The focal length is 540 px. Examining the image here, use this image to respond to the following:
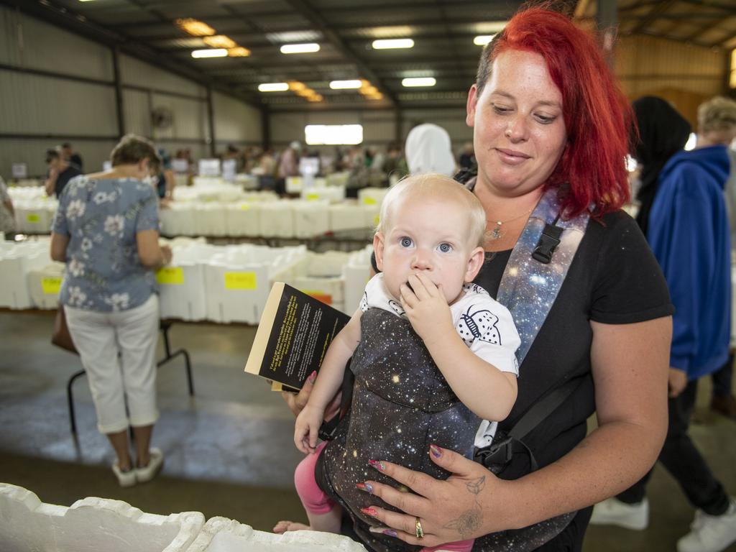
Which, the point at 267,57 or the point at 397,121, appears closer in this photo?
the point at 267,57

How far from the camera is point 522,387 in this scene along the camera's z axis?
923mm

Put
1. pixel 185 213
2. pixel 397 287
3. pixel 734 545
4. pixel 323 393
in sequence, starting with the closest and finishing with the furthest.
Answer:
1. pixel 397 287
2. pixel 323 393
3. pixel 734 545
4. pixel 185 213

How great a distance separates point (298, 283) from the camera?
2.89 meters

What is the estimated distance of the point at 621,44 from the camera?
1.13 m

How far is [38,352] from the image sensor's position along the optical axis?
4.72 m

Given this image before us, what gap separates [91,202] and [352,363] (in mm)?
2137

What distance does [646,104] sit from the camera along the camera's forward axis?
2.26m

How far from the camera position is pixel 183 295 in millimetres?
3037

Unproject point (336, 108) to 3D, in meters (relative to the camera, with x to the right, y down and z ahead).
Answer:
(-1.40, -7.49, 24.08)

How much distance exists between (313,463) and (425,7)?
1327 cm

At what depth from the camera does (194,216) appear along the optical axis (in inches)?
223

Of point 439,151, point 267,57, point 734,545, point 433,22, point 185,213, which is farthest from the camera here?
point 267,57

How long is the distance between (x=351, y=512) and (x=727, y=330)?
185 centimetres

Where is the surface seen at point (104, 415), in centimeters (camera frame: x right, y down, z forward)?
(-139, 74, 283)

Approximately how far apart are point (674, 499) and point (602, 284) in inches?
96.5

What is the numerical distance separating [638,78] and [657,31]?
5.55 ft

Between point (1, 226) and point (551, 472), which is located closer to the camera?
point (551, 472)

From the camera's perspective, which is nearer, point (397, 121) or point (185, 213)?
point (185, 213)

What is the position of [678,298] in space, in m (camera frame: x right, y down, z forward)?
(1.16, 0.08, 2.01)

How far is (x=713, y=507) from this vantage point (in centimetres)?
225

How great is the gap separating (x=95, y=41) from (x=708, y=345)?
17.6 meters

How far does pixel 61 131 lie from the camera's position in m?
14.8
